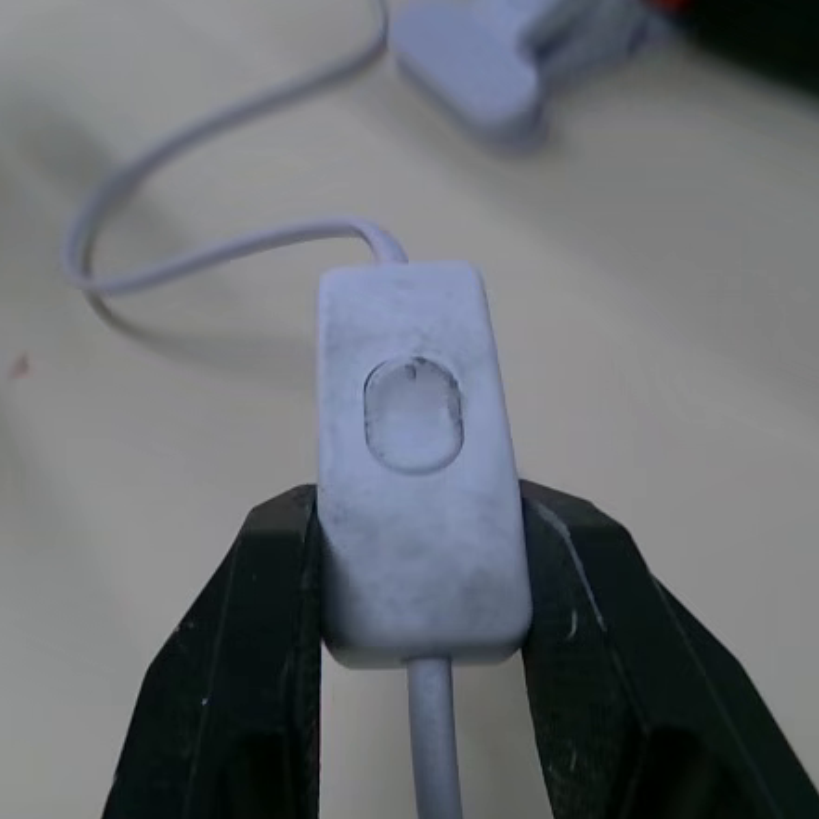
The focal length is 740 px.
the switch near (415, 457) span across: 1.2 cm
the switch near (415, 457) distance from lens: 8.6 cm
